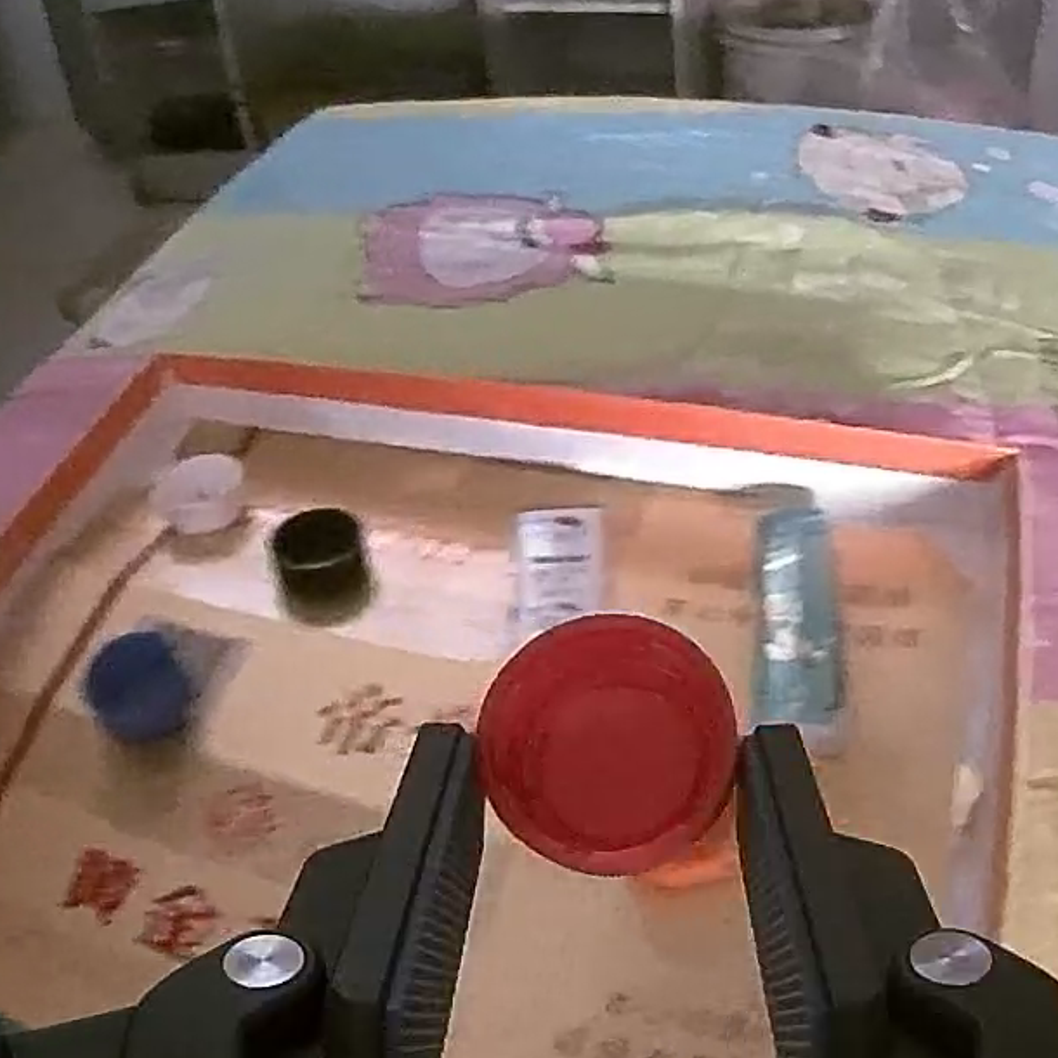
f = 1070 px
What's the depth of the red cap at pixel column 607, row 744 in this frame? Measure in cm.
11.7 cm
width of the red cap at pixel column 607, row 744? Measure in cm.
2.9 cm
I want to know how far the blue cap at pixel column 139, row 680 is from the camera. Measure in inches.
10.6 in
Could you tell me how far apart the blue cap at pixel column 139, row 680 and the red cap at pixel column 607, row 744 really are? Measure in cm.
20.1 cm
